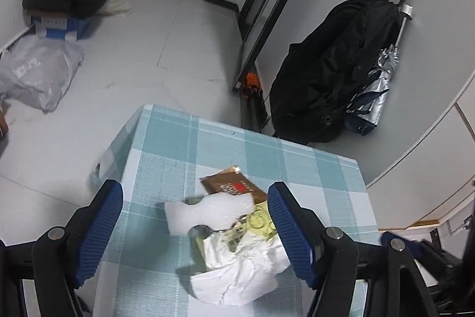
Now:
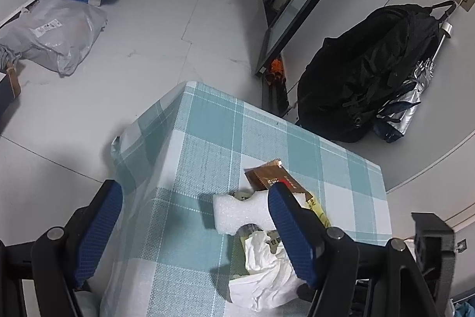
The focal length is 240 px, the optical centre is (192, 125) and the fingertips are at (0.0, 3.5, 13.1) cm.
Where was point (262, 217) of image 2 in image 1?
[211, 218]
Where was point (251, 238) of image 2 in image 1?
[210, 238]
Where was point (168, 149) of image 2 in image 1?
[125, 167]
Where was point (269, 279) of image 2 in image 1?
[230, 275]
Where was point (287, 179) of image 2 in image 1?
[243, 183]
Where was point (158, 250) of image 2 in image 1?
[119, 253]
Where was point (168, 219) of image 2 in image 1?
[127, 226]
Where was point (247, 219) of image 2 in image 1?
[196, 221]
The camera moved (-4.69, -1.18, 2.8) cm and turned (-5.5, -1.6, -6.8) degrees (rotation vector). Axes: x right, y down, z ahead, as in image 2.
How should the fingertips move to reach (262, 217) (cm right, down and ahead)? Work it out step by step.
Match in image 1: (211, 218)
Lens distortion: too large to triangulate
Depth: about 19.2 cm
Right of the camera: about 6.1 cm
Down from the camera: about 8.0 cm
Offset = (right, down, depth) - fingertips = (6.1, 8.0, 19.2) - (0.0, 3.5, 13.1) = (6.1, 4.5, 6.1) cm
If I closed now, would that point be between the fingertips? no
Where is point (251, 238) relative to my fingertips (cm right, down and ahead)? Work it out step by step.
Match in image 1: (210, 238)
Lens distortion: too large to triangulate
Depth: about 19.0 cm
Right of the camera: about 5.2 cm
Down from the camera: about 9.9 cm
Offset = (right, down, depth) - fingertips = (5.2, 9.9, 19.0) - (0.0, 3.5, 13.1) = (5.2, 6.4, 5.9) cm
If I closed now, would that point be between the fingertips? no
